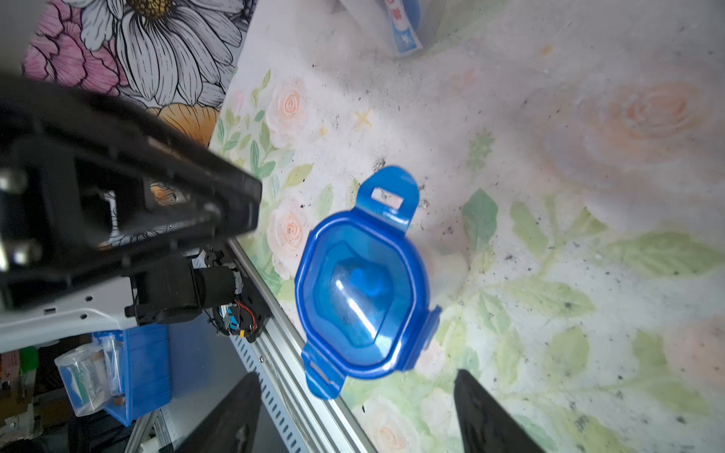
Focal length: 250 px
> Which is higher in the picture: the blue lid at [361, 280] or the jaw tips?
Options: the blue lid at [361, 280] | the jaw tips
the blue lid at [361, 280]
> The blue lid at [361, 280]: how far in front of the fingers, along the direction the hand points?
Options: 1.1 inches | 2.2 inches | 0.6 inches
2.2 inches
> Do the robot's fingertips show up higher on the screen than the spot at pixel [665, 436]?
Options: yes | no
yes
